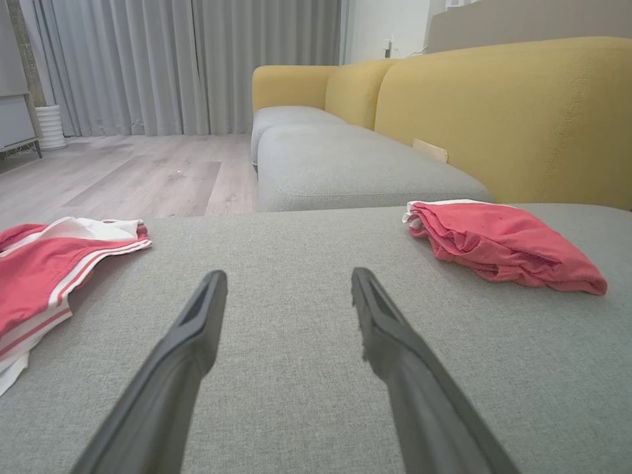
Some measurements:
Tell me: the yellow backrest at x=525, y=112 or the curtains at x=162, y=65, which is nearer the camera?
Answer:
the yellow backrest
depth of point x=16, y=210
In meters, please.
Answer:
approximately 1.44 m
If you measured from the camera, would point x=153, y=180 or point x=326, y=353 be closer?
Answer:
point x=326, y=353
From this vantage point, how far off is point x=527, y=316 (meters)?
Answer:
approximately 0.30 m
